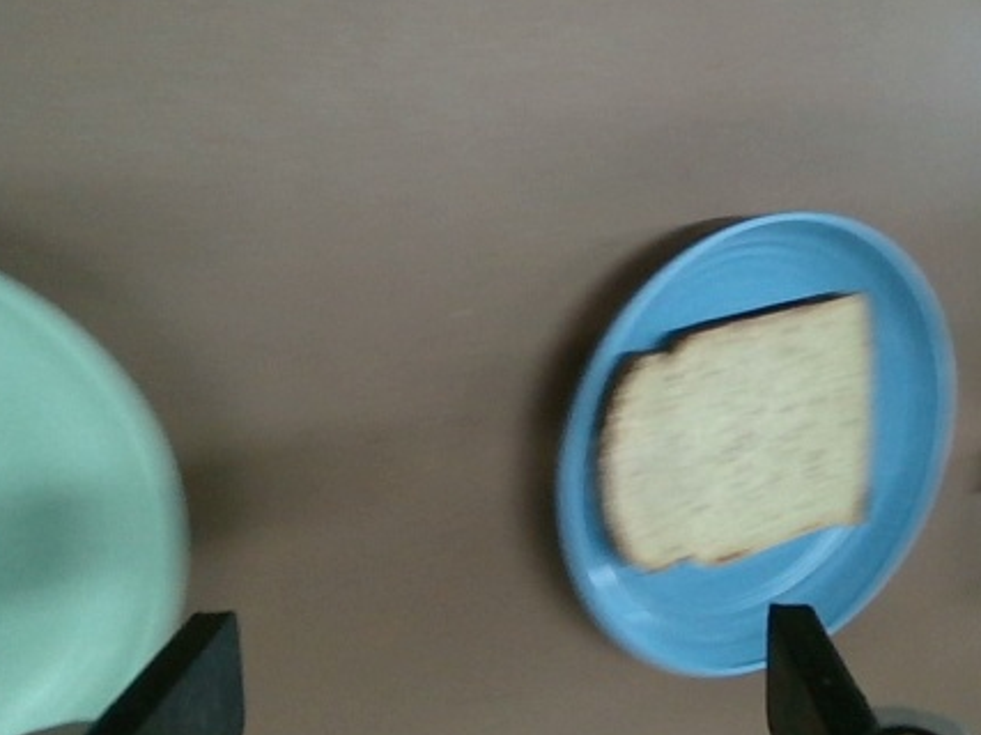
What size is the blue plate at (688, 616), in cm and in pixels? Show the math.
True size: about 19.9 cm
Edge pixels: (648, 659), (865, 226)
Apparent size = sqrt((865 - 648)^2 + (659 - 226)^2) = 484 px
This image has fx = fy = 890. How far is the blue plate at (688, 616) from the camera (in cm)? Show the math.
Depth = focal length * true size / apparent size = 890 * 19.9 / 484 = 36.6 cm
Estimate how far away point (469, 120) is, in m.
0.314
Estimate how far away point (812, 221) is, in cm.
35.5
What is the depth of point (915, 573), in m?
0.461
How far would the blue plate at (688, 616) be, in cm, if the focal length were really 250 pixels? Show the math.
Depth = focal length * true size / apparent size = 250 * 19.9 / 484 = 10.3 cm
